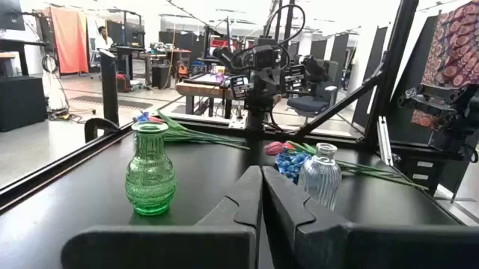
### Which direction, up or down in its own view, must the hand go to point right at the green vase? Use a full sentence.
Going by the hand-eye camera, the hand must shift toward the green vase down.

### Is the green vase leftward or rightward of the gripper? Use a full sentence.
Relative to my fingers, the green vase is on my left.

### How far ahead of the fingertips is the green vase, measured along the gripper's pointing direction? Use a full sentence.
Projected onto the approach axis, the distance from the fingertips to the green vase comes to 0.205 meters.

